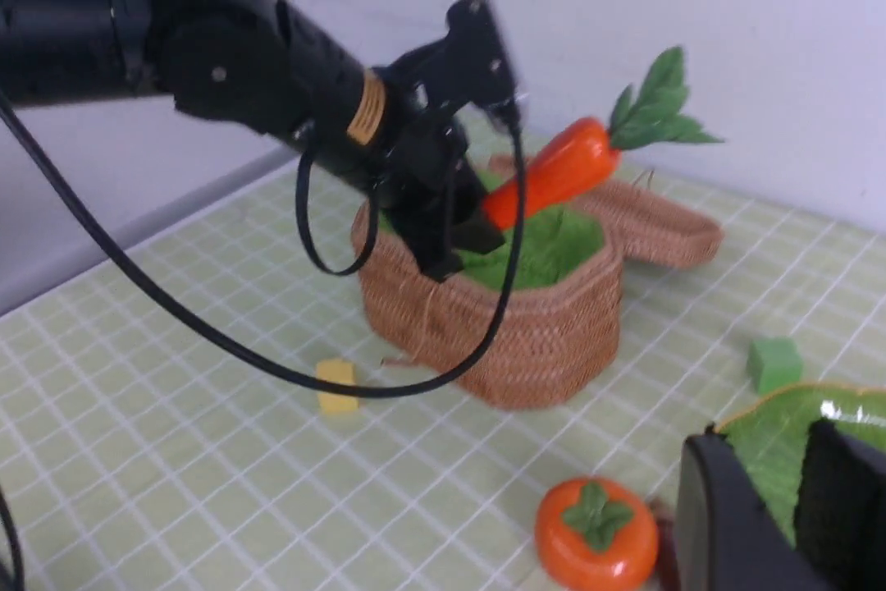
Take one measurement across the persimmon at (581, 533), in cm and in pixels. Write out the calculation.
Real span ~ 8.6 cm
Edge pixels: (535, 533), (658, 533)
Span in pixels = 658 - 535 = 123 px
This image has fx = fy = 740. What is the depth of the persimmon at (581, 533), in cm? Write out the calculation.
Distance from the camera = focal length * real span / span in pixels = 740 * 8.6 / 123 = 51.7 cm
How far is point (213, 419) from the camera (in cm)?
72.9
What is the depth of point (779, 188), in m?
0.892
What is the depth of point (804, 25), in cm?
77.2
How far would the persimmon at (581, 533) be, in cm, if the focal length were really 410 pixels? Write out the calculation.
Distance from the camera = focal length * real span / span in pixels = 410 * 8.6 / 123 = 28.7 cm
